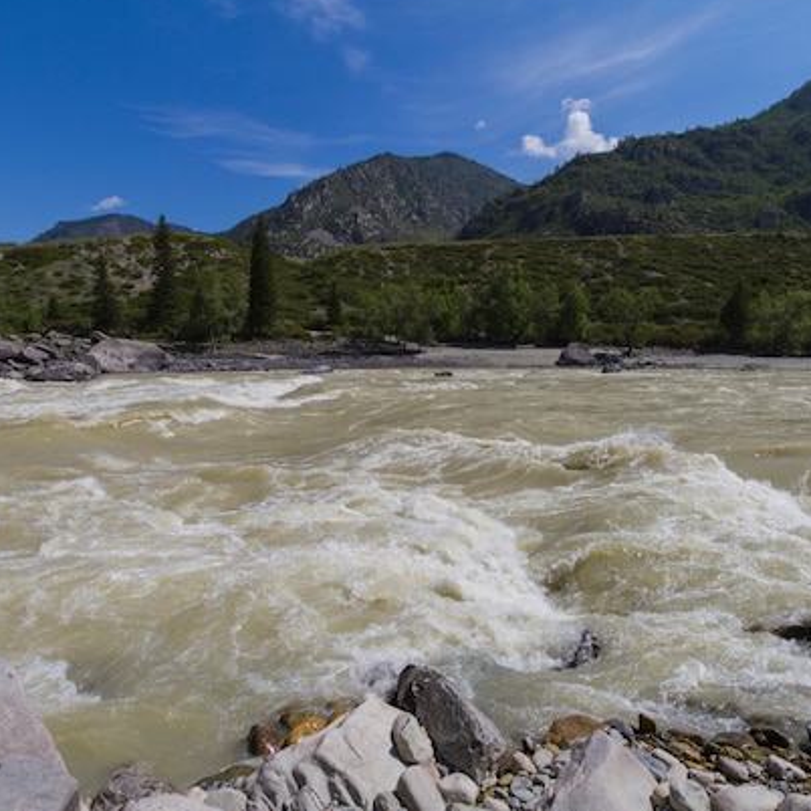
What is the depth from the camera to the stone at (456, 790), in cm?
451.2
